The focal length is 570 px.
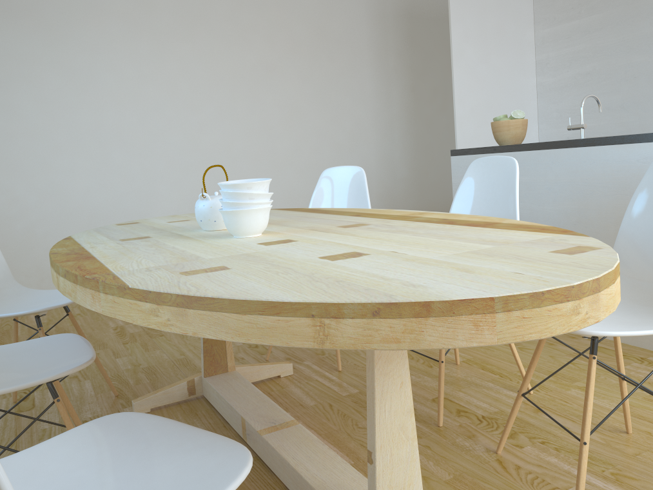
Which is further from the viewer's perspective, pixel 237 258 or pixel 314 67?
pixel 314 67

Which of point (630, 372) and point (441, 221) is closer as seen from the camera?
point (441, 221)

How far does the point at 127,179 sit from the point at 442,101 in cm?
347

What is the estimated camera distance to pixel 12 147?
14.1ft

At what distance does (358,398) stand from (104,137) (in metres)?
3.37

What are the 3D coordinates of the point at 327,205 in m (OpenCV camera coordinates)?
(0.01, -0.21, 3.00)

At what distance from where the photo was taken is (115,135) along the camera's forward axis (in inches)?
183

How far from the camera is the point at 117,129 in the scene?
15.2ft

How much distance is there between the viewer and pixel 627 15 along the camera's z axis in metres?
4.21

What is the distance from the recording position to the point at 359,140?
5.77m

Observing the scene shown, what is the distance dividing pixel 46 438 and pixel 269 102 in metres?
3.78

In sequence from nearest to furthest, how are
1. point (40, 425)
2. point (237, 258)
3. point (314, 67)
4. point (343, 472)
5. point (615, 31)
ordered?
point (237, 258) → point (343, 472) → point (40, 425) → point (615, 31) → point (314, 67)

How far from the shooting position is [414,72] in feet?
19.8

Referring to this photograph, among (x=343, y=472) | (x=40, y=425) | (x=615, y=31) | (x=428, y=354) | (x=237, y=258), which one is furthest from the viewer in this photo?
(x=615, y=31)

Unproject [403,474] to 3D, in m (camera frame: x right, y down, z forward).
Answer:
(0.16, 0.49, 1.26)

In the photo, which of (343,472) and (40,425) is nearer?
(343,472)

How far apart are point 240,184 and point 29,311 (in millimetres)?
1022

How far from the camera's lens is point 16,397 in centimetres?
247

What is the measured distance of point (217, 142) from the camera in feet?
16.6

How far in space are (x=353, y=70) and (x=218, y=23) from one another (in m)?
1.44

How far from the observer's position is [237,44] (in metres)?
5.06

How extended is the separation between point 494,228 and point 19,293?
6.37 ft

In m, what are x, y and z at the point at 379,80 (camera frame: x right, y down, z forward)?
(0.55, -1.71, 5.82)
